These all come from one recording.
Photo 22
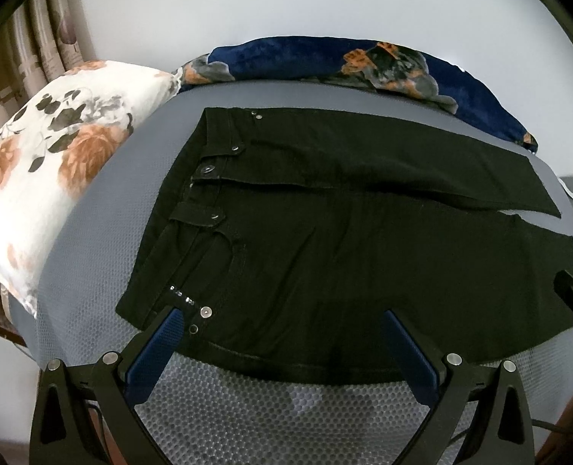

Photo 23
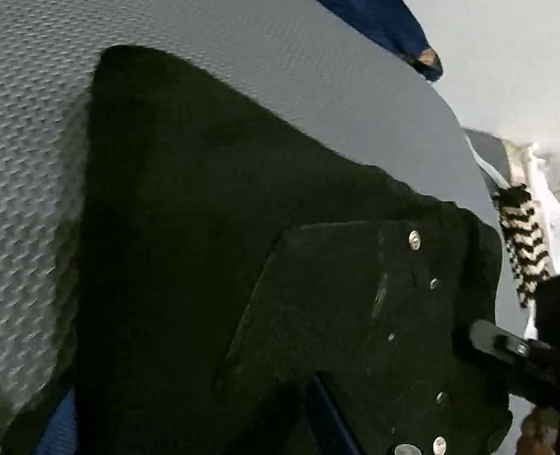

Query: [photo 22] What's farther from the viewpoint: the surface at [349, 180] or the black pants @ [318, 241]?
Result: the surface at [349, 180]
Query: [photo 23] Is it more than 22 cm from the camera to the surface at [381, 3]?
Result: yes
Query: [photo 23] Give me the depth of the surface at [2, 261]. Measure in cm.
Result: about 10.5 cm
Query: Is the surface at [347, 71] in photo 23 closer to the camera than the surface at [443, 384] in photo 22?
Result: no
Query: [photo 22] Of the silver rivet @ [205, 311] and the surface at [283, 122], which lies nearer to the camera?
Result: the silver rivet @ [205, 311]
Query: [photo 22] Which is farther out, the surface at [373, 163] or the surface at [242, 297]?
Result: the surface at [373, 163]
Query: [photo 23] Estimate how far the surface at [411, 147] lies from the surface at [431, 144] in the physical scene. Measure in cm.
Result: about 9.0 cm
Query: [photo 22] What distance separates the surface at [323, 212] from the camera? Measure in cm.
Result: about 22.0 cm
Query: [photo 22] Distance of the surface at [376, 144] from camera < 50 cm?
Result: yes
